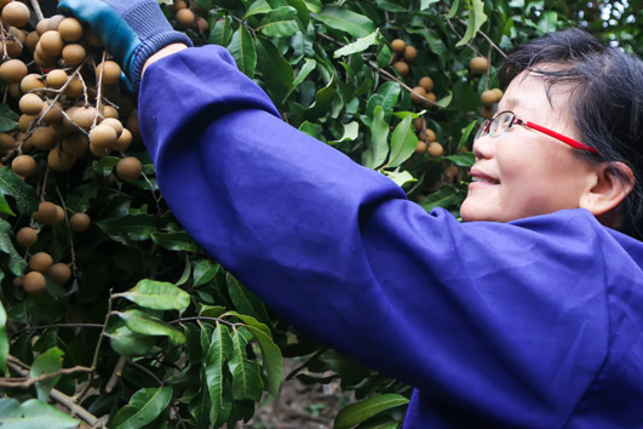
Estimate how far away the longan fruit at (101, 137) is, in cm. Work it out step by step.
Edges: (88, 136), (117, 136)
Real size ~ 3.4 cm
Size in the image = 117 - 88 = 29 px
Focal length ~ 820 px
Distance = focal length * real size / size in the image = 820 * 3.4 / 29 = 96.1 cm
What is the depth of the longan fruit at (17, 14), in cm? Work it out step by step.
Edges: (1, 14), (30, 14)
Real size ~ 3.8 cm
Size in the image = 30 - 1 = 29 px
Distance = focal length * real size / size in the image = 820 * 3.8 / 29 = 107.4 cm
